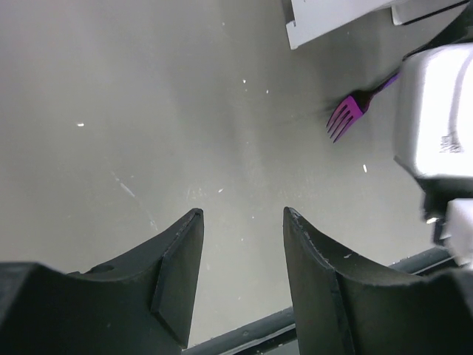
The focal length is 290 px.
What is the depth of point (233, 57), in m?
0.229
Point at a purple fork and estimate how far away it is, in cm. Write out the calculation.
Pixel: (350, 110)
Opposite edges: (351, 92), (367, 108)
Span in the image = √((367 − 351)² + (108 − 92)²) = 23 px
Physical span ≈ 2.1 cm
Depth = focal length × physical span / span in the image = 290 × 2.1 / 23 = 26.5 cm
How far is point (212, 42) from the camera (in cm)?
22.3
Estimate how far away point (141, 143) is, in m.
0.228
